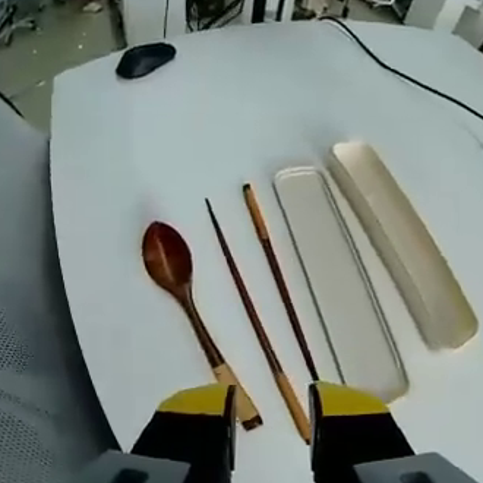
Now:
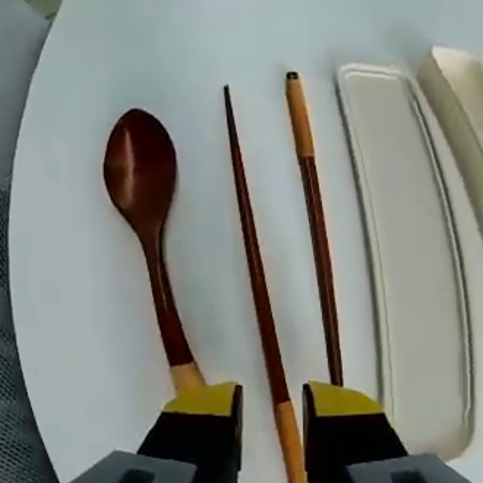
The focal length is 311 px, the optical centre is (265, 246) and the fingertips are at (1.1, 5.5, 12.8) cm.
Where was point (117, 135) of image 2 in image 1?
[149, 241]
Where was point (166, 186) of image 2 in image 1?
[186, 265]
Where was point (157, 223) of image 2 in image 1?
[187, 288]
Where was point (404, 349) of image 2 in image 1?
[343, 336]
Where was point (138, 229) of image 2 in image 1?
[176, 293]
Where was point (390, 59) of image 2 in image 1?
[308, 155]
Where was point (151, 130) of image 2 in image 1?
[170, 235]
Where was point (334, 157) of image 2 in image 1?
[280, 235]
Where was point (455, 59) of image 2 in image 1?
[351, 149]
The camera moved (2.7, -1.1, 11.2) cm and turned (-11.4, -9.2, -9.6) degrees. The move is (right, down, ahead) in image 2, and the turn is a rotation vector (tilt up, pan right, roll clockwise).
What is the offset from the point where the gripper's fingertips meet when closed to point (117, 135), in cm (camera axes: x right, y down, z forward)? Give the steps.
Match in image 1: (149, 241)
Lens distortion: too large to triangulate
Depth ≈ 14.3 cm
Right of the camera ≈ -7.8 cm
Down from the camera ≈ -5.9 cm
Offset = (right, down, depth) − fingertips = (-7.8, -5.9, 14.3) − (1.1, 5.5, 12.8) = (-8.9, -11.4, 1.5) cm
Between the fingers? no
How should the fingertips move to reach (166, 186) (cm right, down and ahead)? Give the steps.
Match in image 1: (186, 265)
Lens distortion: small
Without the rotation = (186, 265) rotated by (11.4, 9.2, 9.6) degrees = (240, 194)
Shift in x = 240 − 166 = 74 px
Pixels from centre = 240 − 265 = -25 px
Depth = (focal length × move right − pixels from centre × move ahead) ÷ shift = (311 × 2.7 − (-25) × 11.2) ÷ 74 = (839.7 − (-280)) ÷ 74 = 1119.7 ÷ 74 = 15.1 cm
Right of the camera ≈ -5.1 cm
Down from the camera ≈ -3.1 cm
Offset = (right, down, depth) − fingertips = (-5.1, -3.1, 15.1) − (1.1, 5.5, 12.8) = (-6.2, -8.6, 2.3) cm
Between the fingers? no
